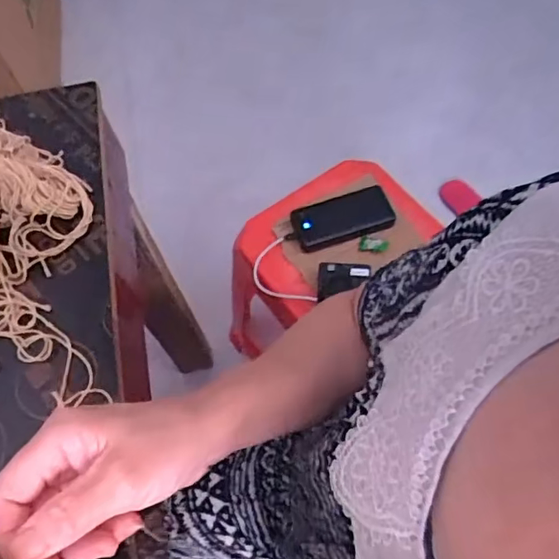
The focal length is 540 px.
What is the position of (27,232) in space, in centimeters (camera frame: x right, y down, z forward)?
(-22.3, -4.1, 47.5)

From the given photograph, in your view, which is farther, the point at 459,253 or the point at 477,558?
the point at 459,253

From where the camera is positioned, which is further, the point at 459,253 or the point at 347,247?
the point at 347,247

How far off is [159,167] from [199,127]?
0.738 ft

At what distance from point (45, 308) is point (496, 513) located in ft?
1.206

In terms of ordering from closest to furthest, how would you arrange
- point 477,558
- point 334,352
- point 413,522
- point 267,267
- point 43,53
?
1. point 477,558
2. point 413,522
3. point 334,352
4. point 267,267
5. point 43,53

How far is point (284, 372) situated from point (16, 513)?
0.587 ft

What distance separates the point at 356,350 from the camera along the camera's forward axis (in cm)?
40.7

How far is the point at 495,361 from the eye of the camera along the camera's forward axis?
0.253 metres

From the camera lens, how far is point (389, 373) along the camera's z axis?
326 millimetres

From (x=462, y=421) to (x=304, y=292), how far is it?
1.876ft

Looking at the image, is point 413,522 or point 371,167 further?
point 371,167

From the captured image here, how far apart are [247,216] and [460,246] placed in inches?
71.89

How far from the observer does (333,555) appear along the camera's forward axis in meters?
0.341

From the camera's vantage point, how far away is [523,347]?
247 mm

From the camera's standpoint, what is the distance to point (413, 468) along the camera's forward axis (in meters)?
0.270

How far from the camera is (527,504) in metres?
0.217

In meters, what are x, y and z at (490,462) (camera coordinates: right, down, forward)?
(0.093, 0.081, 0.236)

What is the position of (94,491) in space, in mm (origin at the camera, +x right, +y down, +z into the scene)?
(-89, 102, 259)

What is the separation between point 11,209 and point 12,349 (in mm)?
124

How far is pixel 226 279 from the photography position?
7.094 ft

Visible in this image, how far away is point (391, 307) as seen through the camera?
365mm

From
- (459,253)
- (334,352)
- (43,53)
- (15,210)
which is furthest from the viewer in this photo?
(43,53)
